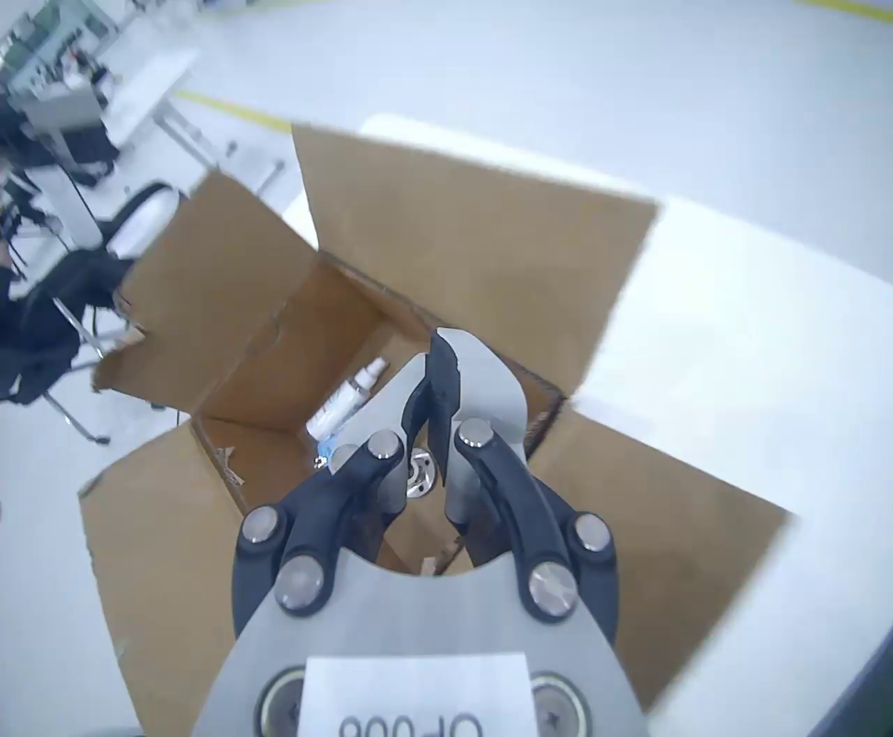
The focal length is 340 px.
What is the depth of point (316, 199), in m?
0.310
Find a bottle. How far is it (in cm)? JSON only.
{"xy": [351, 395], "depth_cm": 43.0}
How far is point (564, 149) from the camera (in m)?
1.243
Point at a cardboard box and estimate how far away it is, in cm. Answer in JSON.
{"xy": [252, 323], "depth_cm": 35.7}
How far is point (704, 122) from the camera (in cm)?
106.0
